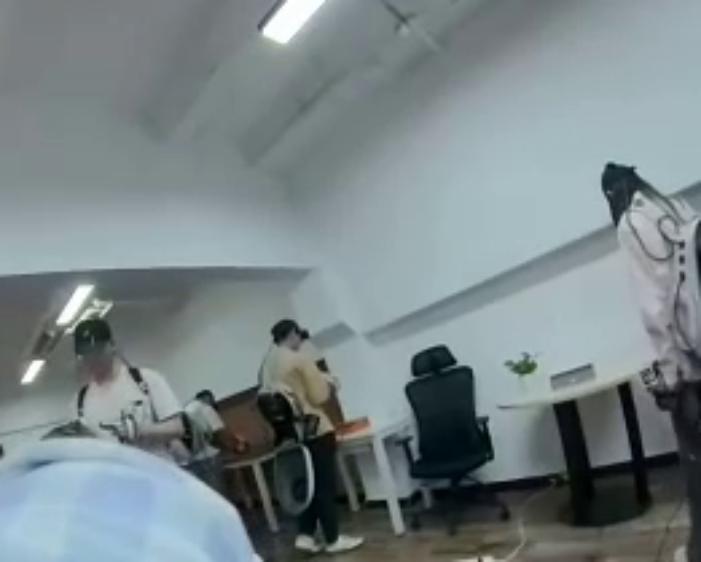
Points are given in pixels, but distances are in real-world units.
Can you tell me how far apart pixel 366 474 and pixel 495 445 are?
100.7 cm

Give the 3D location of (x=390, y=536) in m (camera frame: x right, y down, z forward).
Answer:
(0.392, 1.588, 2.492)

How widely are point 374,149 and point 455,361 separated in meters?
1.587

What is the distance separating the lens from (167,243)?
7.495 feet

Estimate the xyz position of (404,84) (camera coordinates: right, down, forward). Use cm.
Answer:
(44.6, -136.7, 314.5)

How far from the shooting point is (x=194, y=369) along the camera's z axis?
4401mm

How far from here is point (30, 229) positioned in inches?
63.76

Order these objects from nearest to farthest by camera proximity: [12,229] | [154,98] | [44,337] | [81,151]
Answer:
1. [12,229]
2. [81,151]
3. [154,98]
4. [44,337]

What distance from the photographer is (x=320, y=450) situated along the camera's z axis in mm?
2555

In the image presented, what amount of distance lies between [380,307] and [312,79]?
1.674 metres

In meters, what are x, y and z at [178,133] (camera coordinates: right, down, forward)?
(-1.049, -1.052, 2.666)

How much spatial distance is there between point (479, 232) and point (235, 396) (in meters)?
2.729

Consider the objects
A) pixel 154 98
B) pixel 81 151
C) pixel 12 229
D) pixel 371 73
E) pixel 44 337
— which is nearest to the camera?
pixel 12 229

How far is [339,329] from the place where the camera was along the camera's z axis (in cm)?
330.0

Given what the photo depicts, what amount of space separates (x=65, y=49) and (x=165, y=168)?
0.955 metres

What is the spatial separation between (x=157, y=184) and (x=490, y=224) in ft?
6.900

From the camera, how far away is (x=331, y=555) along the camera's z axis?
7.721 ft

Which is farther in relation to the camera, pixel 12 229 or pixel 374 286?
pixel 374 286

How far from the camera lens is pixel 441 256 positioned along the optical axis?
3.080 metres

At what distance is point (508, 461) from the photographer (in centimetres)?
284.3

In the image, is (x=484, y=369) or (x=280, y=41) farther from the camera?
(x=484, y=369)

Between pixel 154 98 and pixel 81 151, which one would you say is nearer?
pixel 81 151

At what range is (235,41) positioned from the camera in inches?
93.43
